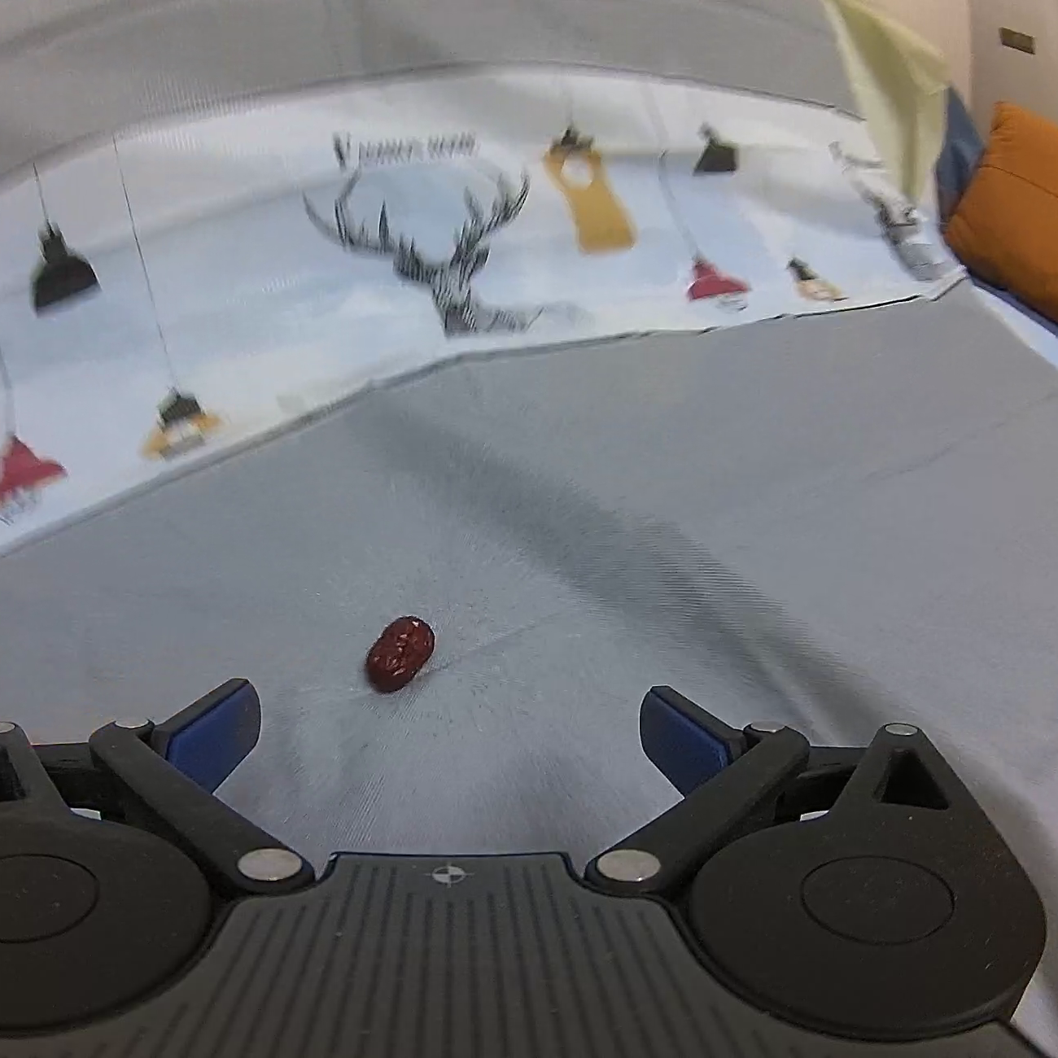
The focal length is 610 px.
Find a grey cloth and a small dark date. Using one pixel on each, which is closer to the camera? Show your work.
Grey cloth: pixel (843, 523), depth ≈ 26.1 cm
Small dark date: pixel (404, 644), depth ≈ 23.5 cm
Comparison: 23.5 < 26.1
Answer: small dark date
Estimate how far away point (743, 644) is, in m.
0.22
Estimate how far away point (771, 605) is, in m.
0.23
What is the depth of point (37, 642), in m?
0.26
